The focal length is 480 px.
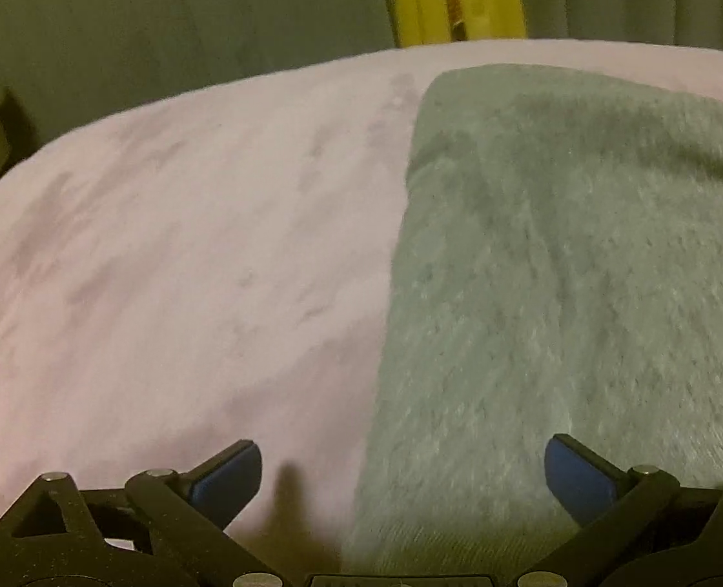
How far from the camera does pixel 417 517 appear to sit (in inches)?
5.26

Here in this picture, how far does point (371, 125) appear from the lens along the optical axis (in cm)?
33.0

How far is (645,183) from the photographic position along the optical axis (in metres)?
0.196

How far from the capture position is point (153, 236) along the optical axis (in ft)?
0.989

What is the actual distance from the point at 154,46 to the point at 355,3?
531mm

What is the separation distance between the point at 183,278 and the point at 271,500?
14.8 centimetres

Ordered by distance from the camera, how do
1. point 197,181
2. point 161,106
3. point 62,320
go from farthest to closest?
point 161,106 > point 197,181 > point 62,320

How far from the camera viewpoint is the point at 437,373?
0.170 m

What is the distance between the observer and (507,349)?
16.9 centimetres

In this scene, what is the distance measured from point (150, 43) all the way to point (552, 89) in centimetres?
119.2

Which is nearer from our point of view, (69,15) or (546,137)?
(546,137)

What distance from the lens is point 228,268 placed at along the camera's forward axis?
0.260 m

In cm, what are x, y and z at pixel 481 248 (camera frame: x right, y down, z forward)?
(5.1, -2.0, 20.2)

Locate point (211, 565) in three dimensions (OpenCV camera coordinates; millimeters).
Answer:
(-25, 42, 65)

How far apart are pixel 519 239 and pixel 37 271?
0.345m

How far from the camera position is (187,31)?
1.042 m

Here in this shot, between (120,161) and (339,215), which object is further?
(120,161)

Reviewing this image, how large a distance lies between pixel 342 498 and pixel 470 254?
0.369 feet

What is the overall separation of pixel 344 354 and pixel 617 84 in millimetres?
208

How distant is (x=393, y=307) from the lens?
0.655 feet

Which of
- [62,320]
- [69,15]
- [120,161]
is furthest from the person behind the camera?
[69,15]

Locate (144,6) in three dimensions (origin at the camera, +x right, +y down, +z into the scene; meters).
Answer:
(-0.565, -0.742, 0.983)
